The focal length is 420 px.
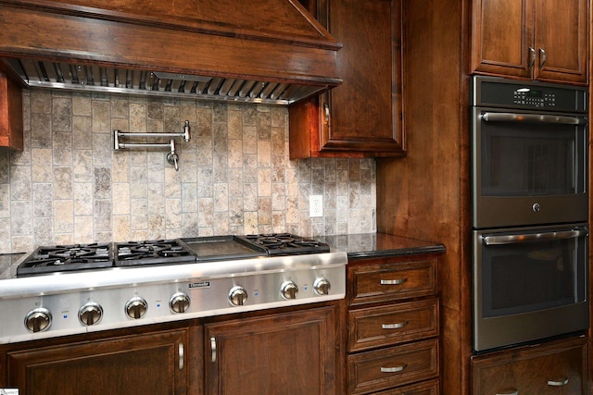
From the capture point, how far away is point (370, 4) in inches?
85.0

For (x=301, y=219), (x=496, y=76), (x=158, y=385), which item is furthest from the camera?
(x=301, y=219)

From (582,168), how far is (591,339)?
2.96 ft

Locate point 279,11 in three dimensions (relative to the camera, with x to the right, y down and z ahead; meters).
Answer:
(-0.07, -0.78, 1.76)

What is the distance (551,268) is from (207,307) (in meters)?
1.71

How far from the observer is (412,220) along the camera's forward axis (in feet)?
7.33

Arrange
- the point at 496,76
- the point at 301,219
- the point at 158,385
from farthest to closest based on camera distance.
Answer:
the point at 301,219 > the point at 496,76 > the point at 158,385

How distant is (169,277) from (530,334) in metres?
1.72

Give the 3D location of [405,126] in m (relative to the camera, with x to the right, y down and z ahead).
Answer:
(0.58, -0.38, 2.26)

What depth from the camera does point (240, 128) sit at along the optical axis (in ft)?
7.28

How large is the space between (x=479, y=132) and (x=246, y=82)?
1.09 meters

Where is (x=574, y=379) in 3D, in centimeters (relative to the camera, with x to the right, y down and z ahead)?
(145, 95, 219)

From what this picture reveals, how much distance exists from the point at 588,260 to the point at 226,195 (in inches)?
75.8

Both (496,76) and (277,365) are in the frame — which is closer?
(277,365)

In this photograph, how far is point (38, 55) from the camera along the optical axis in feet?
4.58

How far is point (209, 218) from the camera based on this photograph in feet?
7.09

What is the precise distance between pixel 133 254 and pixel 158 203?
0.48 metres

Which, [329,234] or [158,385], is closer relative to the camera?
[158,385]

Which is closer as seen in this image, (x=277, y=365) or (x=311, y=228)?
(x=277, y=365)

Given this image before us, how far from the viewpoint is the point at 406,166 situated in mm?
2281

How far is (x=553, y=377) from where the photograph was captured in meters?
2.12

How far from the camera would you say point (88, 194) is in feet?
6.40

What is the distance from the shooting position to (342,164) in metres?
2.46
